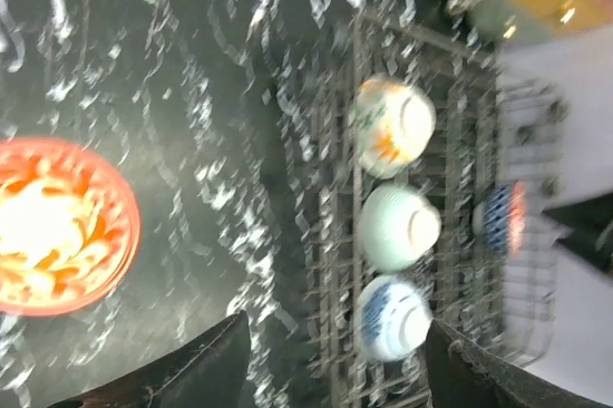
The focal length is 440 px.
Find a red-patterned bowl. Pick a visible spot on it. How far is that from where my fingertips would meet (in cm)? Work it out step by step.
Where the fingertips would meet: pixel (335, 323), depth ≈ 14.9 cm
Red-patterned bowl: pixel (65, 211), depth ≈ 32.5 cm
Ahead = object depth - fingertip depth = 32.5 - 14.9 = 17.6 cm
Right of the fingertips ≈ -20.5 cm
Down from the fingertips ≈ -6.1 cm
Straight-line distance = sqrt(ahead^2 + right^2 + down^2) = sqrt(17.6^2 + (-20.5)^2 + (-6.1)^2) = 27.7 cm
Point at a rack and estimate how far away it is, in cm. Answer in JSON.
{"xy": [498, 118], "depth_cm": 74.0}
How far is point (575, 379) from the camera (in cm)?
79.3
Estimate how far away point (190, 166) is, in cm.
40.2
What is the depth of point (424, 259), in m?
0.643
